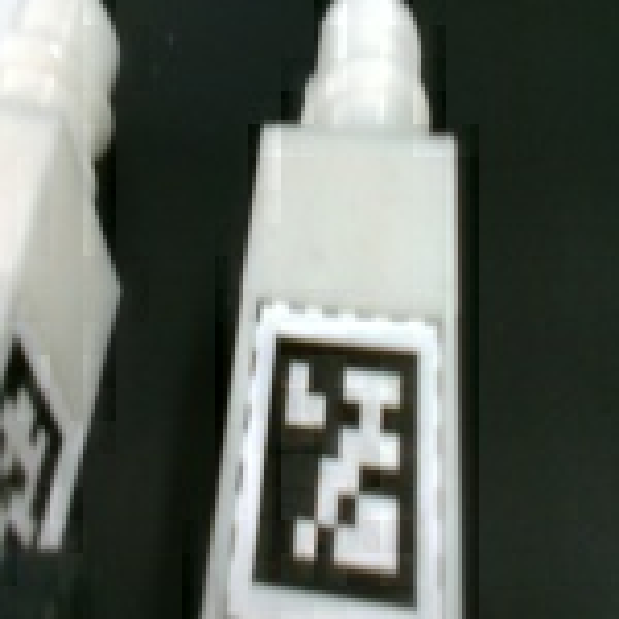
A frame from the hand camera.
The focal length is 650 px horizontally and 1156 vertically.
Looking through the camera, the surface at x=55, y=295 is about 11 centimetres away.
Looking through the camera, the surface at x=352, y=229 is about 9 centimetres away.
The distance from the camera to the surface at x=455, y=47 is 15 centimetres.
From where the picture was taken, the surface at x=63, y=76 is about 12 centimetres away.
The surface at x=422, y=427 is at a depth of 8 centimetres.
